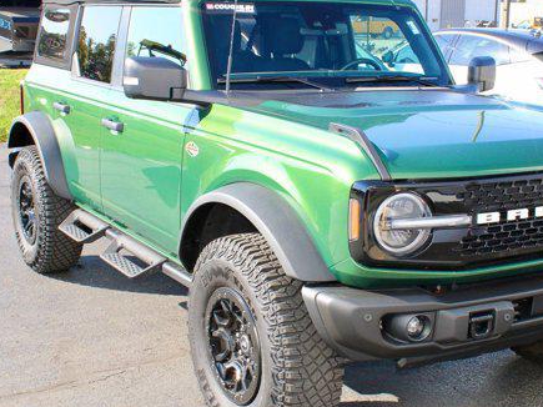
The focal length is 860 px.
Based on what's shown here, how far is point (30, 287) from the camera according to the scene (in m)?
5.88

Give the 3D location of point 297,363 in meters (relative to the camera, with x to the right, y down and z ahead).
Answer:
(0.10, 0.62, 3.31)

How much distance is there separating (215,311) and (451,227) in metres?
1.19

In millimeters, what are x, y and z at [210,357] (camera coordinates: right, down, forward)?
(-274, 691, 3860)

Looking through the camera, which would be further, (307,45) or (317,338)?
(307,45)

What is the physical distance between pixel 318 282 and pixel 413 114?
3.17 feet

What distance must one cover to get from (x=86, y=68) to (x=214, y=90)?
1575 millimetres

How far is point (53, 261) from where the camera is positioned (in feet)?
19.7

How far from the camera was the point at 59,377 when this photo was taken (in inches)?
173

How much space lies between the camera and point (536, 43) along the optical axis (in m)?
9.58

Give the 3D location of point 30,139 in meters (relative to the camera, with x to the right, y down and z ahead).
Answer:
(-1.78, -0.47, 6.44)

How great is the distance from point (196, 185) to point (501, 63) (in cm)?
670

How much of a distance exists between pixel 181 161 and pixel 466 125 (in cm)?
139

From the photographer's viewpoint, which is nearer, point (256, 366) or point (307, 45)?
point (256, 366)

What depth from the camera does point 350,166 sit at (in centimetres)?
314

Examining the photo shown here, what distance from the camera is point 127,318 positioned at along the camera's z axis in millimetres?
5287

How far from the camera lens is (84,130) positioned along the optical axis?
5.29 m

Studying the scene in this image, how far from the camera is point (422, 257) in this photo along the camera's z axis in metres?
3.18

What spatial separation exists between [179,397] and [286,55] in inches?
72.3

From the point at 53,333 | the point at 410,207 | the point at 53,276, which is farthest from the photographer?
the point at 53,276

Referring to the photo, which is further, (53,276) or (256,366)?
(53,276)

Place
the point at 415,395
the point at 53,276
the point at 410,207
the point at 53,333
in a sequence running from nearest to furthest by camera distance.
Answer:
the point at 410,207, the point at 415,395, the point at 53,333, the point at 53,276

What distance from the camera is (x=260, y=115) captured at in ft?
12.2
